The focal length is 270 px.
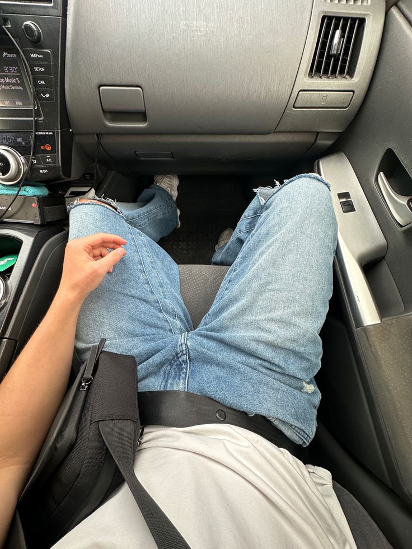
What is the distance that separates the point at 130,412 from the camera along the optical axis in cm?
41

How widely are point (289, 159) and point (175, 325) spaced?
0.72 meters

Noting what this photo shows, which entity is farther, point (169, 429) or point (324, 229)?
point (324, 229)

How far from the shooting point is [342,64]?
2.21 feet

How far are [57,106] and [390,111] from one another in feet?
2.59

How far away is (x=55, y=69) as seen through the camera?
2.03 ft

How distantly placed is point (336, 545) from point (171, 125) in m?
0.90

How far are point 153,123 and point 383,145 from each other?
59cm

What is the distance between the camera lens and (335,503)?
1.57 feet

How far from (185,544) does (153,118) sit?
0.81m

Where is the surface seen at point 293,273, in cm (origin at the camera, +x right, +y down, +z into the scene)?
(17, 0, 54)

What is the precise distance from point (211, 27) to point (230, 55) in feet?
0.21

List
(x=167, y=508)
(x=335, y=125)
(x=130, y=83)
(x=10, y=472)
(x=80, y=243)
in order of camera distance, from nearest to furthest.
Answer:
(x=167, y=508) < (x=10, y=472) < (x=80, y=243) < (x=130, y=83) < (x=335, y=125)

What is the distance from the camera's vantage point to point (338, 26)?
2.05ft

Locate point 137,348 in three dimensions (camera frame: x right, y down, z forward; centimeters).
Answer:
(-13, 15, 53)

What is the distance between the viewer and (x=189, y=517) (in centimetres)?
32

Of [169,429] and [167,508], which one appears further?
[169,429]

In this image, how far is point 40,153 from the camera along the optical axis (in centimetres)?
66

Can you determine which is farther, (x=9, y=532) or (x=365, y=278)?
(x=365, y=278)

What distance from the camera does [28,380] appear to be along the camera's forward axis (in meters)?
0.44

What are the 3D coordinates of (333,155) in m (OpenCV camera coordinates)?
(0.39, -0.36, 0.81)

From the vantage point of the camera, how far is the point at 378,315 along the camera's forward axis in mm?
596

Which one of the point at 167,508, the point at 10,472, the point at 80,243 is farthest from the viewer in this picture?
the point at 80,243
